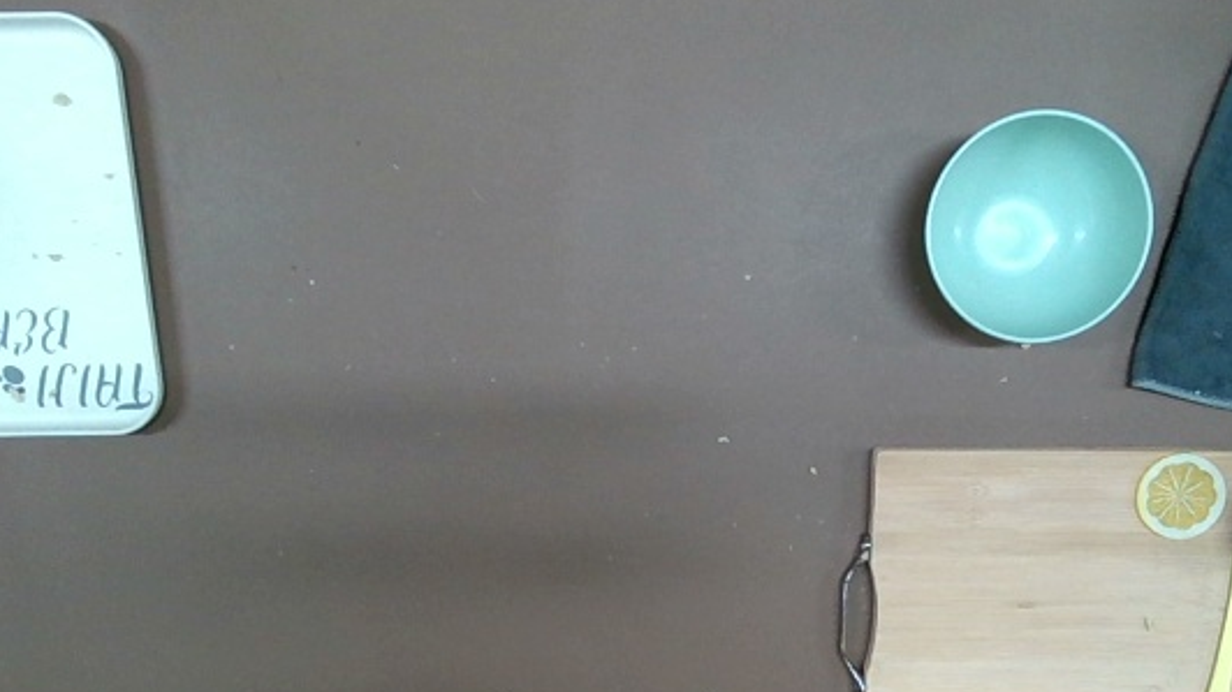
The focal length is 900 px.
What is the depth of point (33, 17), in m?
0.559
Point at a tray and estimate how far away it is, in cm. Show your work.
Pixel: (54, 211)
Edge pixels: (62, 15), (62, 436)
Size in the image = 436 - 15 = 421 px
Physical size: about 27.0 cm
Depth = focal length * physical size / size in the image = 900 * 27.0 / 421 = 57.7 cm
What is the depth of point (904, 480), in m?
0.594
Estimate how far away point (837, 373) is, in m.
0.595
